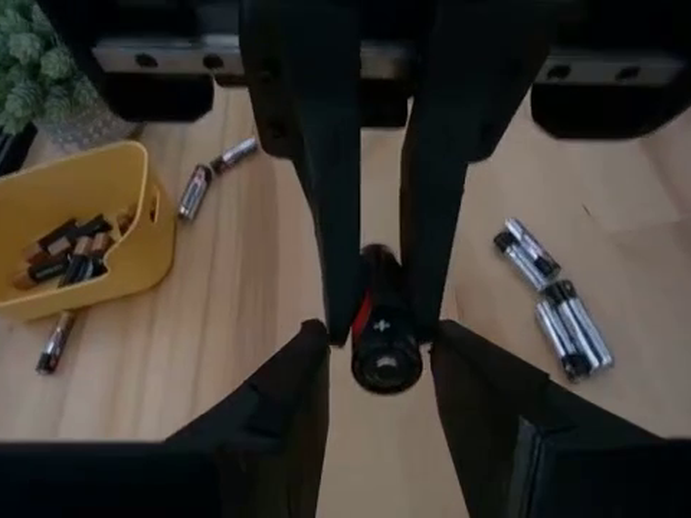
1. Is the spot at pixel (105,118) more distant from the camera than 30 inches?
nope
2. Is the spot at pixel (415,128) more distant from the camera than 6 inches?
nope
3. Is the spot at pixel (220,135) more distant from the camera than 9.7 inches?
yep
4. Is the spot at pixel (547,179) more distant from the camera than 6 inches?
yep
